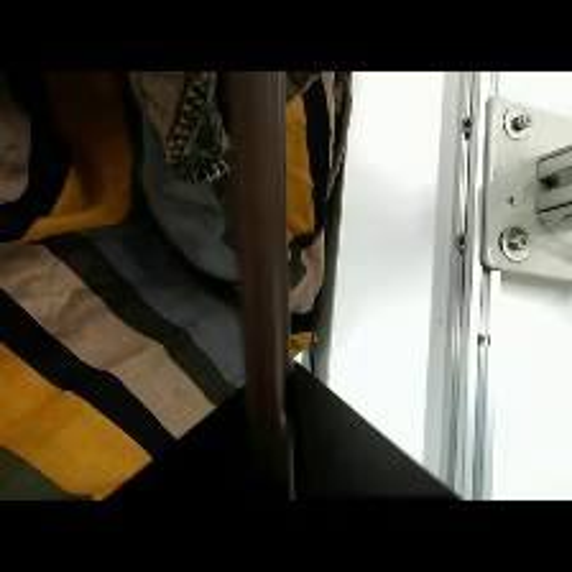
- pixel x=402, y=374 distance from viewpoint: 0.322 m
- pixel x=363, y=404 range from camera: 0.313 m
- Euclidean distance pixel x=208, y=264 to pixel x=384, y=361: 0.116 m
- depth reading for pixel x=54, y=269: 0.228 m
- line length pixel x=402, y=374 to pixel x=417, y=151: 0.123 m
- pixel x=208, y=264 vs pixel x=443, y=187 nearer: Pixel x=208, y=264
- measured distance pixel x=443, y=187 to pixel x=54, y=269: 0.217 m
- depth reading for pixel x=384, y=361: 0.319 m
